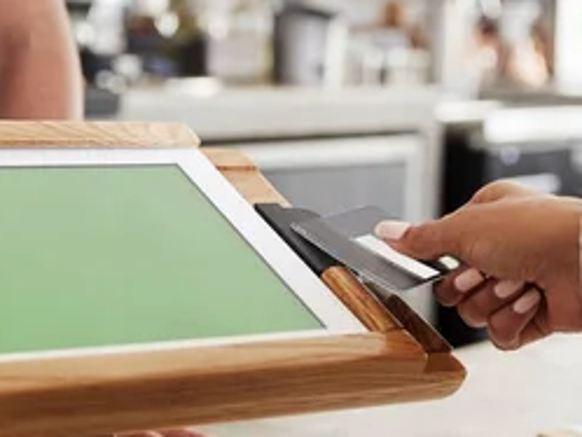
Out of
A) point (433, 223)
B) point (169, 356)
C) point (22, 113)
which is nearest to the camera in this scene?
point (169, 356)

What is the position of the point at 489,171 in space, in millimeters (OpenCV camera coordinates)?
(522, -123, 4056)

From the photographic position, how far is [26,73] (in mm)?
1438

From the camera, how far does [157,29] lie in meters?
3.96

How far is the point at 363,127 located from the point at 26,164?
9.29 ft

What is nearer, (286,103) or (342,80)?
(286,103)

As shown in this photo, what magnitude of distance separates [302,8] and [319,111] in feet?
2.85

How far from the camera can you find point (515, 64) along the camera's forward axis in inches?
213

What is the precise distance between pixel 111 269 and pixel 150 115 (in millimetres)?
2326

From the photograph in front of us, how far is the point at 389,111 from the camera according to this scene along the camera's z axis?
3.78 metres

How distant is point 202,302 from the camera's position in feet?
2.69

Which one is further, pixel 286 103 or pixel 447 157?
pixel 447 157

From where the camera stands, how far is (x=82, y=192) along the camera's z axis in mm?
891

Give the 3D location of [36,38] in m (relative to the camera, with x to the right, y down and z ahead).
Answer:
(-0.24, -0.17, 1.45)

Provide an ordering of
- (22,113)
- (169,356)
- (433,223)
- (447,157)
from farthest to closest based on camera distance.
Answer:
(447,157), (22,113), (433,223), (169,356)

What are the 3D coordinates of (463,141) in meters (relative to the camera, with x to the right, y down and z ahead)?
(0.46, -0.20, 4.06)

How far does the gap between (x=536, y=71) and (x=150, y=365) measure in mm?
4913

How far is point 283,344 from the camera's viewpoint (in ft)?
2.60

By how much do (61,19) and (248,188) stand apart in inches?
21.9

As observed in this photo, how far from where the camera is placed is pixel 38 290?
0.79 meters

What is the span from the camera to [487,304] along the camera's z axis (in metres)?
1.10

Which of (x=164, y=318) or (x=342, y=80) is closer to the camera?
(x=164, y=318)

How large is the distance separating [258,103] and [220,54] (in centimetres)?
90
